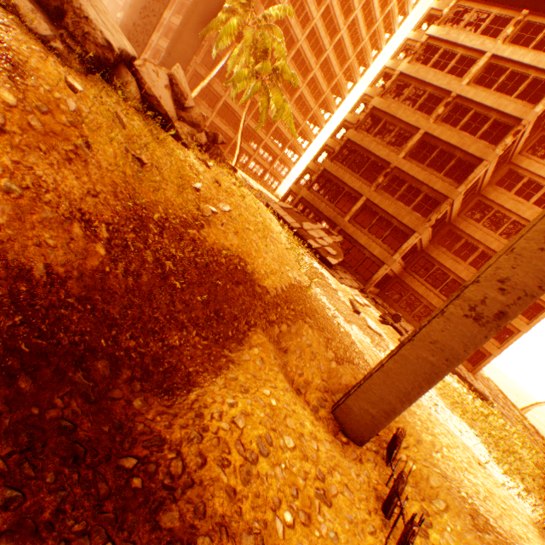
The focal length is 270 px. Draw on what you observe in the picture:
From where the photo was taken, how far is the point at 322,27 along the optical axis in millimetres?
36875

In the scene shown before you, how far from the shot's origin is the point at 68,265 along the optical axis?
13.8 feet

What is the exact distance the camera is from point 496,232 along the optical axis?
69.6 feet

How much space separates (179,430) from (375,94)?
33138 millimetres

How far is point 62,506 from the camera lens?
2.82 metres

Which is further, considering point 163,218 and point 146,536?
point 163,218

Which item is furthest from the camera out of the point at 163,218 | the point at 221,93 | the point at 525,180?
the point at 221,93

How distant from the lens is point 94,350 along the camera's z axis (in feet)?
14.0

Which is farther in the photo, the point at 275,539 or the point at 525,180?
the point at 525,180

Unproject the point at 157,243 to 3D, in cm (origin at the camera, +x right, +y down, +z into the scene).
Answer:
(-251, -64, 597)

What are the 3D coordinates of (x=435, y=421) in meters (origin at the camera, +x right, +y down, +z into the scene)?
(5.84, 5.32, 9.76)

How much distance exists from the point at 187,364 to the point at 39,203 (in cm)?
384

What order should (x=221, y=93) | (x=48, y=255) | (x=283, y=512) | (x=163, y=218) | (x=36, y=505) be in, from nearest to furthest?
(x=36, y=505) → (x=48, y=255) → (x=283, y=512) → (x=163, y=218) → (x=221, y=93)

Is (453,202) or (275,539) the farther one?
(453,202)

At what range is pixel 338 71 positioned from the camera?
43375 mm

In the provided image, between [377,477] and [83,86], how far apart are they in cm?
1092

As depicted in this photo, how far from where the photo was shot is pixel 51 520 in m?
2.67

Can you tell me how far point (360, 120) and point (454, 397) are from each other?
68.6ft

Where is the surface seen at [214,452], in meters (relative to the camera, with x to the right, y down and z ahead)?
(-0.95, 2.94, 4.44)

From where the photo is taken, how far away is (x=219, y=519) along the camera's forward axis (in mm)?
3713

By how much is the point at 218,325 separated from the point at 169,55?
21.3 metres

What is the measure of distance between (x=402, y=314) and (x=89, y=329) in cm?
2429

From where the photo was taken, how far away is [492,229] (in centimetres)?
2684
